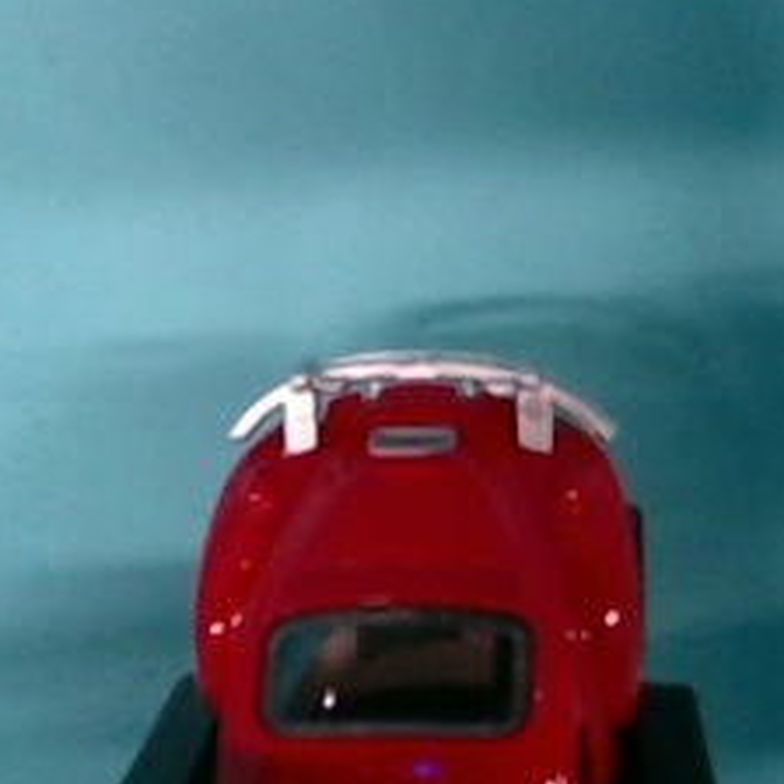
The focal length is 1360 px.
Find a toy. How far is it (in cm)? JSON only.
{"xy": [414, 719], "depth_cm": 12.3}
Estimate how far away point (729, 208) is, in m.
0.18
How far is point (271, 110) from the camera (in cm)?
17.3
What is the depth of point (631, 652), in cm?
13.9
